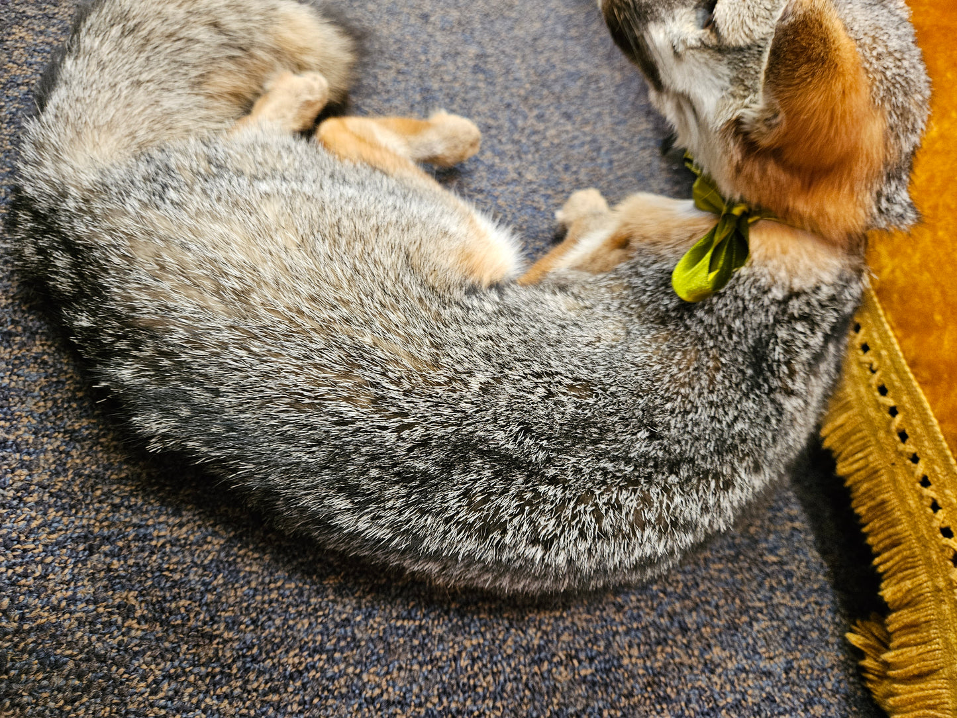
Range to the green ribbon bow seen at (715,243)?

Roughly 294 mm.

